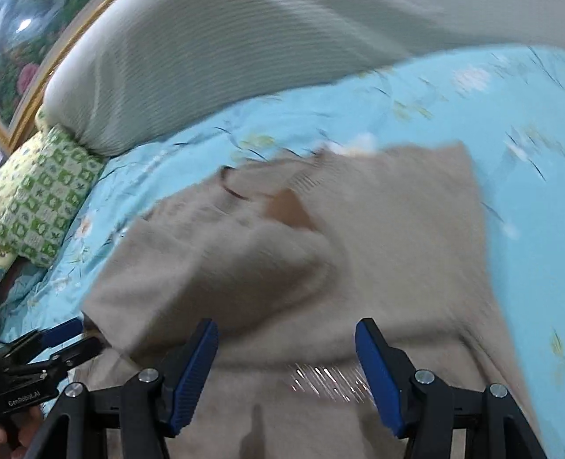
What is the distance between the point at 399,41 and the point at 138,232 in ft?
1.699

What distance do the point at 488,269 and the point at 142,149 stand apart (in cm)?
63.6

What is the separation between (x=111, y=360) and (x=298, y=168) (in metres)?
0.310

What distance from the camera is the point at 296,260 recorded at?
201 mm

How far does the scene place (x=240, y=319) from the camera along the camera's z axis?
20.0 centimetres

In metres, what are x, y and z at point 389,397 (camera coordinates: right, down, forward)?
(0.033, 0.050, 0.066)

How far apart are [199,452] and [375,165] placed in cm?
31.4

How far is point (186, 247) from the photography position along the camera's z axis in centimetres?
29.1

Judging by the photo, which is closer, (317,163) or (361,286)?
(361,286)

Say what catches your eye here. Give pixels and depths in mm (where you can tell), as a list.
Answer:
- green-and-white checked cushion (45, 199)
- long grey-white ribbed pillow (244, 50): 409 mm
- light blue bedsheet (554, 225)

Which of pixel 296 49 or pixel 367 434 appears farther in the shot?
pixel 296 49

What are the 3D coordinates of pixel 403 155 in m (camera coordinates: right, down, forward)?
(0.123, -0.079, 0.254)

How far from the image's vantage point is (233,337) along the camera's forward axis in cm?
20.3

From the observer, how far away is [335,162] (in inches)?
11.94

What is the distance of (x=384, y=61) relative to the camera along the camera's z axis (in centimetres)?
39.1

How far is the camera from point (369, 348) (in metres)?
0.091

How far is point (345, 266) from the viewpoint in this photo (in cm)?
20.4
